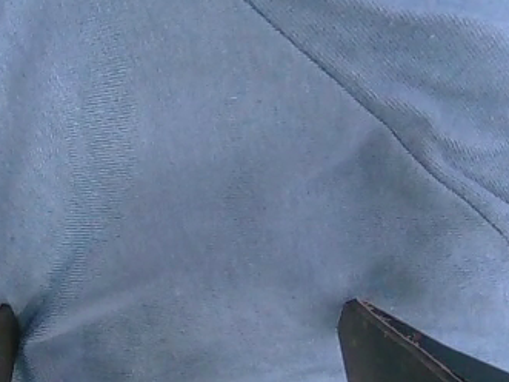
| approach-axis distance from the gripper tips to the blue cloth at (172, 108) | 2.0cm |
